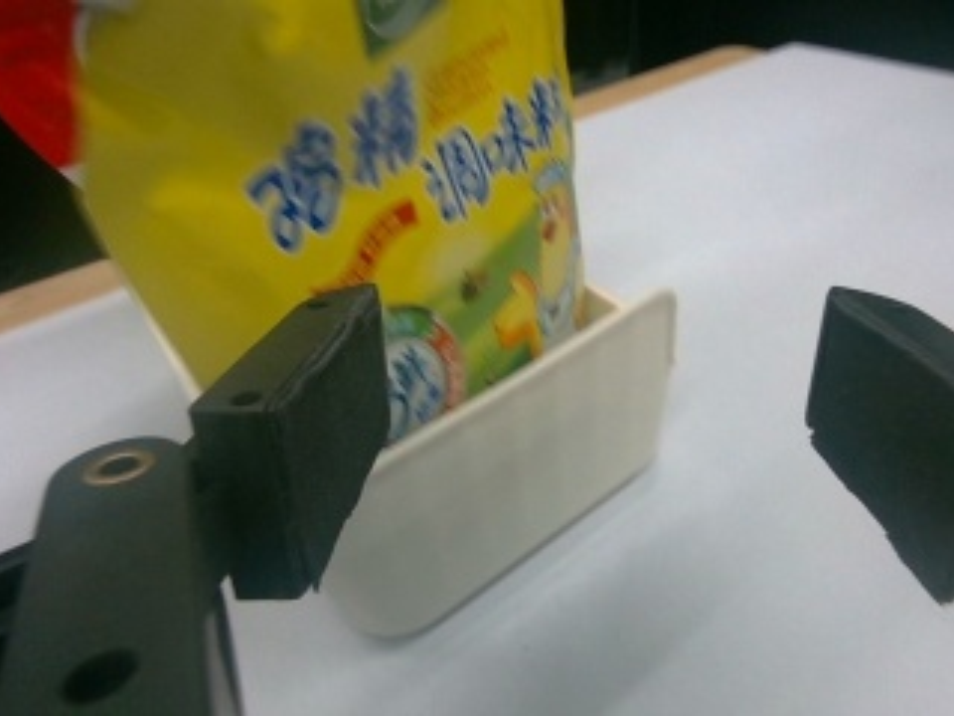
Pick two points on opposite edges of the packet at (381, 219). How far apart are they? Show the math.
Real size ≈ 12.6 cm
Edge pixels: (93, 219), (573, 219)
Size in the image = 573 - 93 = 480 px
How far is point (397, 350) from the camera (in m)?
0.157
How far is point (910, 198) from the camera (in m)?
0.404
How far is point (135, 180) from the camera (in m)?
0.115
